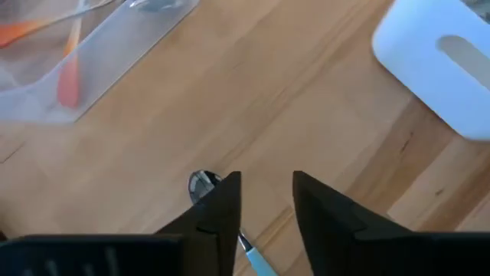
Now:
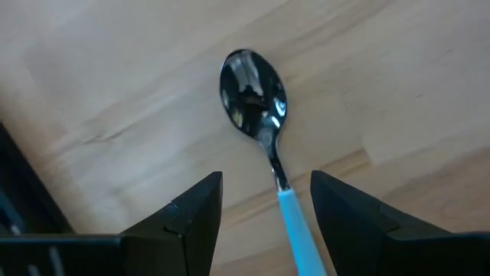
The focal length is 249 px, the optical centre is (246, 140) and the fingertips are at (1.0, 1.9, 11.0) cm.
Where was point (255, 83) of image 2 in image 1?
[210, 186]
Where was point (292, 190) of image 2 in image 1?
[255, 248]
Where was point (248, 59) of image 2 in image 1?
[203, 174]
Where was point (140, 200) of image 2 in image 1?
out of view
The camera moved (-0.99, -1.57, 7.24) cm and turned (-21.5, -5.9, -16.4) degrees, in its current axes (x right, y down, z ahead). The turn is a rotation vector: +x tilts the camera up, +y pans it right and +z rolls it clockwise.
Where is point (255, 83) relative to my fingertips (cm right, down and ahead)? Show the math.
Match in image 1: (210, 186)
Lens distortion: small
Corrected for the turn = (210, 186) rotated by (21.5, 5.9, 16.4) degrees = (238, 84)
Parallax in x = 238 - 255 = -17 px
Pixels from centre = 238 - 246 = -8 px
Depth = (focal length × move right - pixels from centre × move ahead) / parallax = (249 × (-0.99) - (-8) × 7.24) / (-17) = (-246.51 - (-57.92)) / (-17) = -188.59 / (-17) = 11.1 cm
Right of the camera = (x - centre x) × depth / focal length = (255 - 246) × 11.1 / 249 = 0.4 cm
Down from the camera = (y - centre y) × depth / focal length = (83 - 140) × 11.1 / 249 = -2.5 cm
Offset = (right, down, depth) - fingertips = (0.4, -2.5, 11.1) - (1.0, 1.9, 11.0) = (-0.6, -4.4, 0.1) cm
Between the fingers? no
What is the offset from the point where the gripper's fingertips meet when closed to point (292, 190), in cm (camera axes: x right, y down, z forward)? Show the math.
Match in image 1: (255, 248)
Lens distortion: small
Corrected for the turn = (255, 248) rotated by (21.5, 5.9, 16.4) degrees = (263, 152)
Parallax in y = 152 - 190 = -38 px
Pixels from centre = 152 - 140 = 12 px
Depth = (focal length × move down - pixels from centre × move ahead) / parallax = (249 × (-1.57) - 12 × 7.24) / (-38) = (-390.93 - 86.88) / (-38) = -477.81 / (-38) = 12.6 cm
Right of the camera = (x - centre x) × depth / focal length = (292 - 246) × 12.6 / 249 = 2.3 cm
Down from the camera = (y - centre y) × depth / focal length = (190 - 140) × 12.6 / 249 = 2.5 cm
Offset = (right, down, depth) - fingertips = (2.3, 2.5, 12.6) - (1.0, 1.9, 11.0) = (1.3, 0.6, 1.6) cm
Between the fingers? maybe
